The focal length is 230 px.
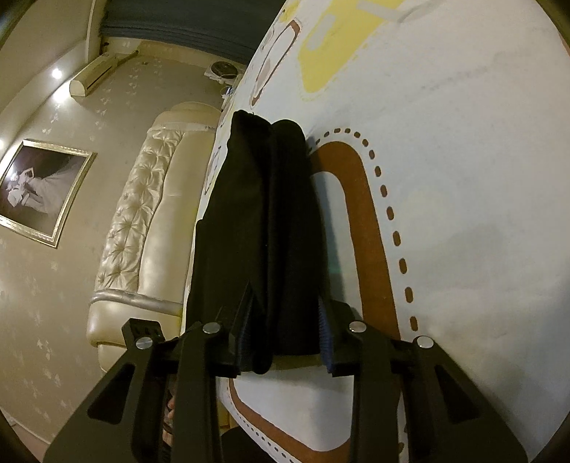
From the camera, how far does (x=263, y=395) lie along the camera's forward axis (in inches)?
6.15

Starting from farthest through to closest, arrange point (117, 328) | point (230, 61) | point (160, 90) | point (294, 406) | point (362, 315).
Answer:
point (230, 61), point (160, 90), point (117, 328), point (294, 406), point (362, 315)

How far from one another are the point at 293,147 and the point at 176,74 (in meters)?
3.25

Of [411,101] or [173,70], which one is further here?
[173,70]

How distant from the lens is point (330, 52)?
0.18 m

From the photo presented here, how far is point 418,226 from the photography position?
0.08 metres

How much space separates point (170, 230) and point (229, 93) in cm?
148.7

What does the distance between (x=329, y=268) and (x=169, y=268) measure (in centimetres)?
113.7

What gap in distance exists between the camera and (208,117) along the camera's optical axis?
1.65 m

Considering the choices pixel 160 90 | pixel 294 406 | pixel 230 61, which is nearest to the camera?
pixel 294 406

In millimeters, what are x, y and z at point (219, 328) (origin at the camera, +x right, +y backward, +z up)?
(-24, -75, -36)

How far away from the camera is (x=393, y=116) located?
0.10m

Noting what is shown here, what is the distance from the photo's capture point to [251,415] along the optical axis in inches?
6.51

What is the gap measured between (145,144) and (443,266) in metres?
1.92

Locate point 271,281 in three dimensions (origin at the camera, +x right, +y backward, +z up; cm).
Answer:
(-0.7, -10.5, -2.4)

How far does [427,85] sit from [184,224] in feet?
4.24

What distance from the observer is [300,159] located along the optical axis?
141 mm

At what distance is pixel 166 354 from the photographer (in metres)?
0.06

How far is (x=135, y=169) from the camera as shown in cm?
131.3

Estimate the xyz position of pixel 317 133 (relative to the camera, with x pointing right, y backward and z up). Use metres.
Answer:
(0.027, -0.174, 0.082)

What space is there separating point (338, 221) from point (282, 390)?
127 millimetres

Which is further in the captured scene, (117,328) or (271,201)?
(117,328)
